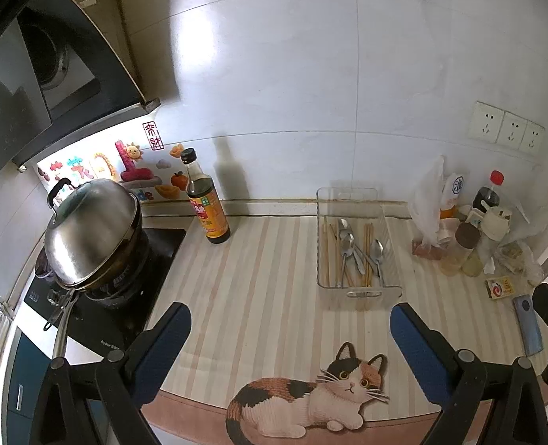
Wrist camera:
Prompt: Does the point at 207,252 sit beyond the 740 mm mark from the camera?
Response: no

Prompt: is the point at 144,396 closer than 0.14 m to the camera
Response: yes

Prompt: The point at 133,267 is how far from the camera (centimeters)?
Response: about 50.2 cm

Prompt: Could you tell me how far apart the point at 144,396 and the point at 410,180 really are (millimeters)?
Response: about 605 mm

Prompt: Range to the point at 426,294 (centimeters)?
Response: about 42.5 cm

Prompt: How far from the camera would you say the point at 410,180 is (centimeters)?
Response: about 51.0 cm

